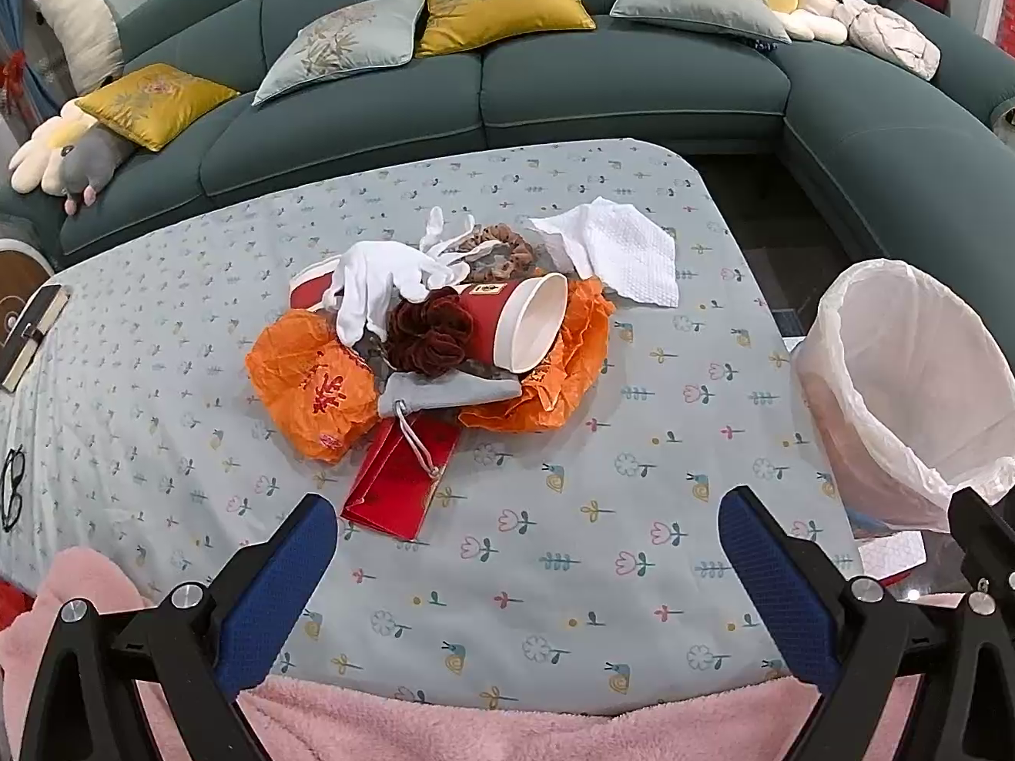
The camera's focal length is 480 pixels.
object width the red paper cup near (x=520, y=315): 6.9 centimeters
